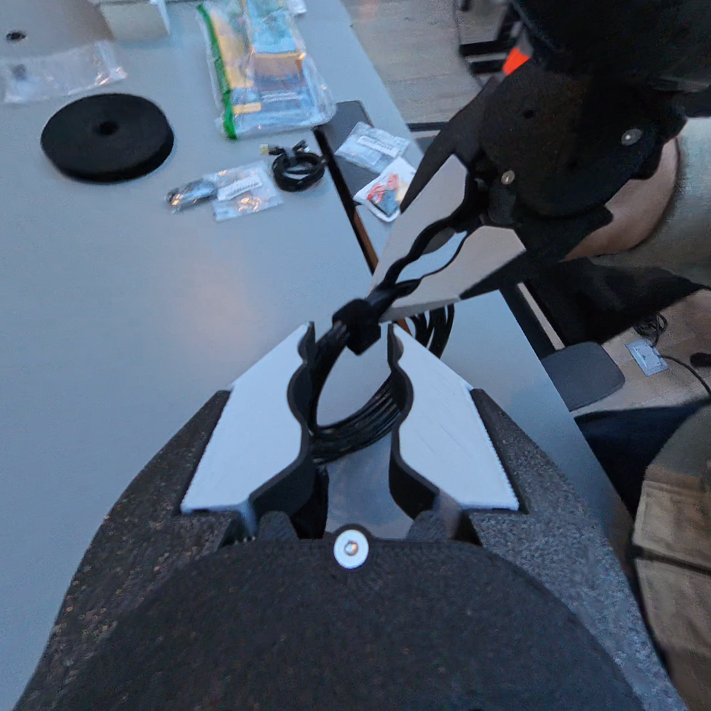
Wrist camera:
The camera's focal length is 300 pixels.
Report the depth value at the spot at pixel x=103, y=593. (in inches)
approx. 1.9 in
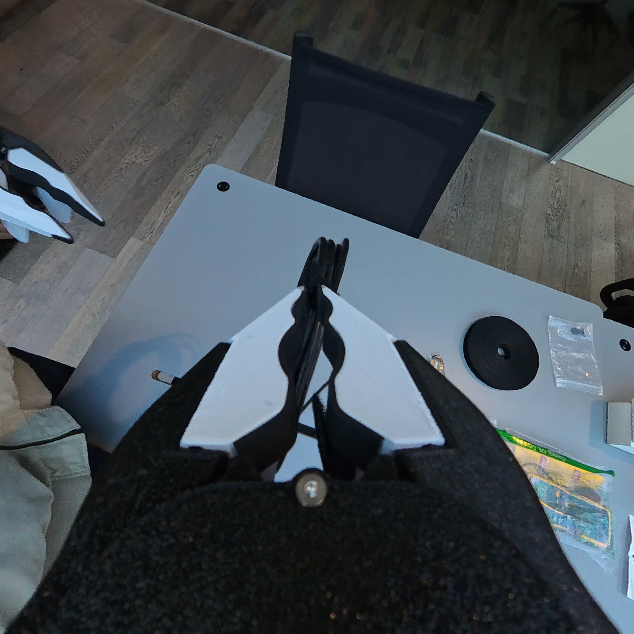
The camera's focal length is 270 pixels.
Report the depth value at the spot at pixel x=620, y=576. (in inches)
approx. 23.7 in
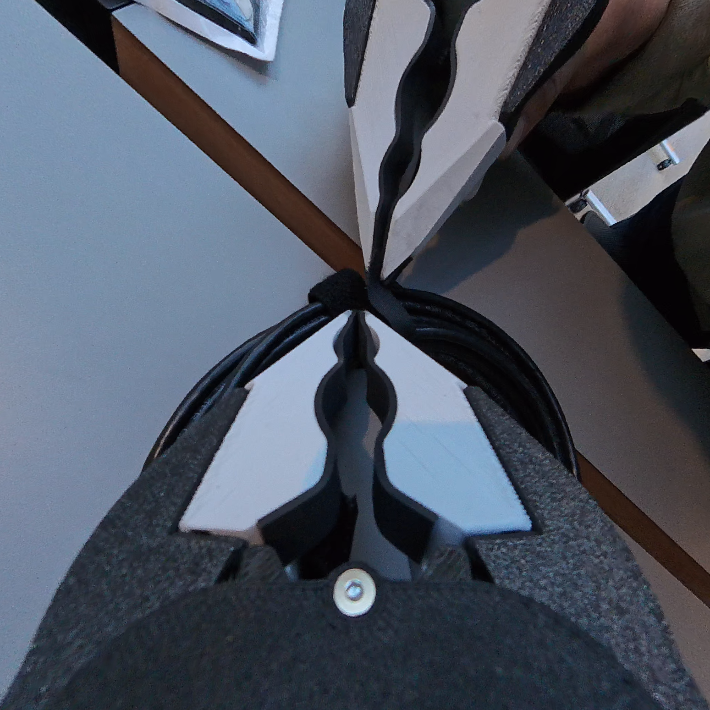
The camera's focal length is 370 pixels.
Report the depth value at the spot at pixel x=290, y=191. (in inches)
approx. 7.1 in
